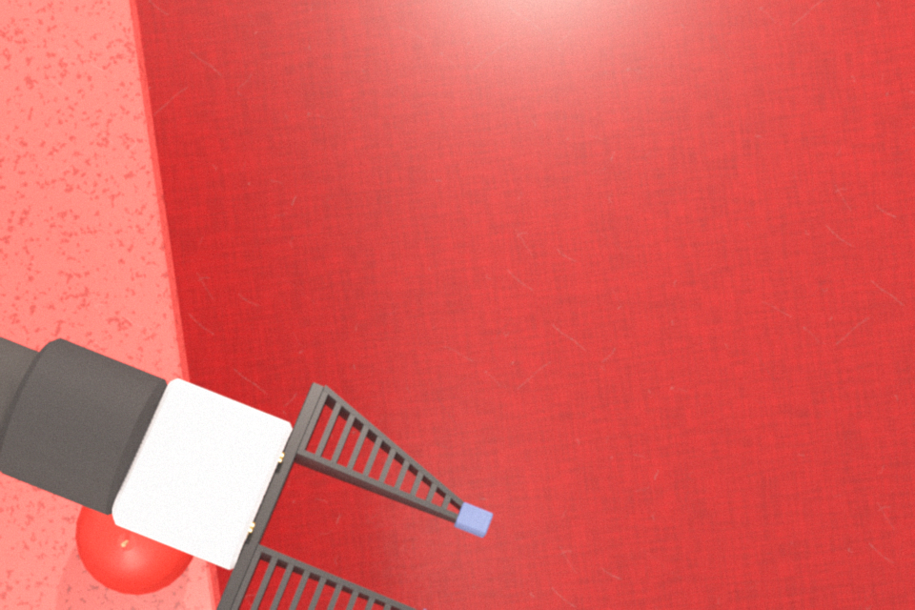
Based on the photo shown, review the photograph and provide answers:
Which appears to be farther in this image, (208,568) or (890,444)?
(890,444)

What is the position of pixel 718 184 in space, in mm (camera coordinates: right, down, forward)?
(276, -128, 1815)

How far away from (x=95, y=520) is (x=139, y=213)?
0.203 meters

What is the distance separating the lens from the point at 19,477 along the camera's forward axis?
75.1cm

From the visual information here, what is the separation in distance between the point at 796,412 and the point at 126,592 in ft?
3.084

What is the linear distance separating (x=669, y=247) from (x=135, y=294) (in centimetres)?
82.3

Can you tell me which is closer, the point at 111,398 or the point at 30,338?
the point at 111,398

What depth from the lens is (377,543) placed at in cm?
182.2

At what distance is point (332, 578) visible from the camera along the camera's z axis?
75.1 centimetres

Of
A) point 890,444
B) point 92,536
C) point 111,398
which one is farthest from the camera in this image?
point 890,444

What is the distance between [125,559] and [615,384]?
2.802ft

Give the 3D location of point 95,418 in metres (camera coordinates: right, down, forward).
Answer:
(-0.155, 0.049, 0.735)

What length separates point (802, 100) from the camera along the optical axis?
1813mm

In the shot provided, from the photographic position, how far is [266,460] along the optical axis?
75.6cm

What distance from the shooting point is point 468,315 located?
1.817m

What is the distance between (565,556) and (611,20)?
1.867ft

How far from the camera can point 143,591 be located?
42.16 inches

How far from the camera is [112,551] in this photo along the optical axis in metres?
1.052

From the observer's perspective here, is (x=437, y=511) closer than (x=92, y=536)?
Yes

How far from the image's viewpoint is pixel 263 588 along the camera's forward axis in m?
0.744

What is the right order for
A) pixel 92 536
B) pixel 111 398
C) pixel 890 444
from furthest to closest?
pixel 890 444, pixel 92 536, pixel 111 398

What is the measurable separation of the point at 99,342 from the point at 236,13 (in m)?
0.767

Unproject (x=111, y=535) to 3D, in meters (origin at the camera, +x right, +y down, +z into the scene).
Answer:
(-0.212, 0.141, 1.052)
